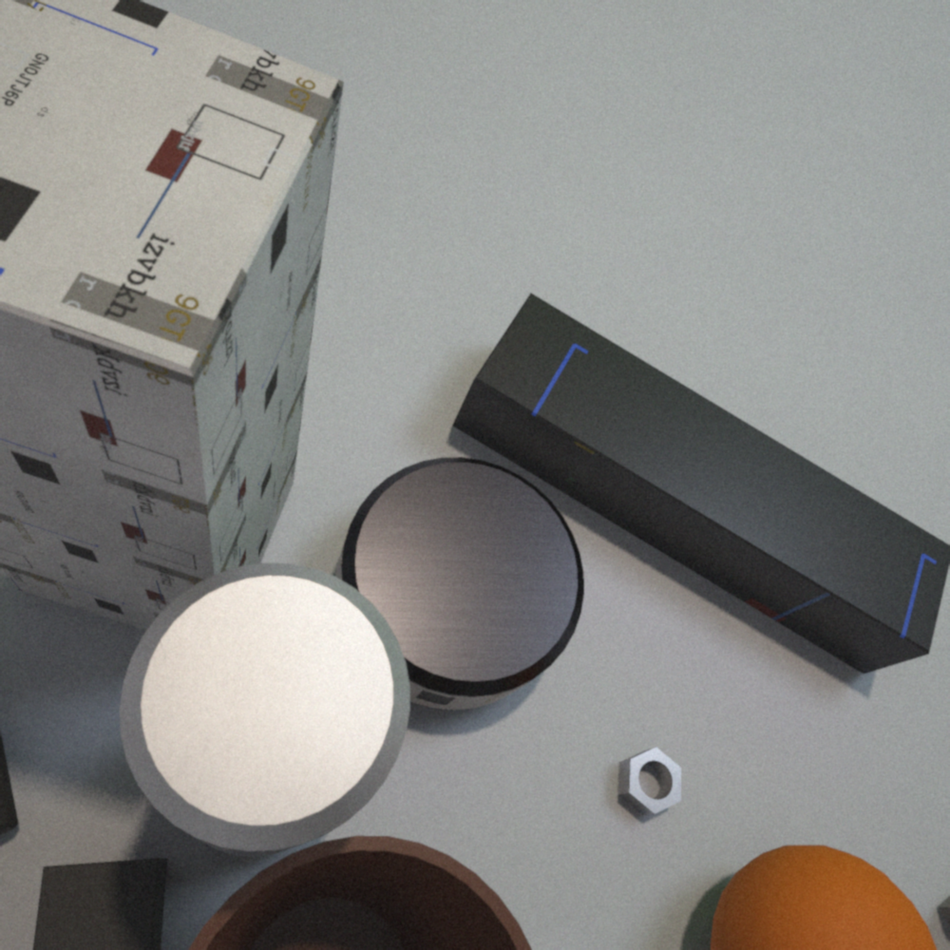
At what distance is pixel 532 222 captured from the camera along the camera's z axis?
399mm

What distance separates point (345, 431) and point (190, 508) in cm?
16.2

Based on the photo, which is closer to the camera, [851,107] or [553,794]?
[553,794]

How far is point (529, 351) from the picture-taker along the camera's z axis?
0.318 metres

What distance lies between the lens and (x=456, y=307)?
367mm

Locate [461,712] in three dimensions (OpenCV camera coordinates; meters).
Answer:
(-0.005, 0.084, 0.294)

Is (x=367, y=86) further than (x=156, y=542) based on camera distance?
Yes

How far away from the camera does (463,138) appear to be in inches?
16.18

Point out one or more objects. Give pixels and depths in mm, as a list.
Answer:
- box (708, 489): 312 mm

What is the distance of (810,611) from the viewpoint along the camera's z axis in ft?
1.056

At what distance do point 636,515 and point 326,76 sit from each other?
0.217 m

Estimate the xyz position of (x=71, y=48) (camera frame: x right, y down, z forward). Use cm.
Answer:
(-6.8, -7.2, 14.0)

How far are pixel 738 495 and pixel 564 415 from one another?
0.073m

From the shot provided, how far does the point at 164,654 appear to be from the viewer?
151 millimetres

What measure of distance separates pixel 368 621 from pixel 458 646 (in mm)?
109

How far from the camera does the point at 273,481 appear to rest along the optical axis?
0.253 m

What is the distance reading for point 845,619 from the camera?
0.315 metres

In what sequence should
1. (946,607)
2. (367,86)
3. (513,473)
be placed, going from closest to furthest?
(513,473), (946,607), (367,86)
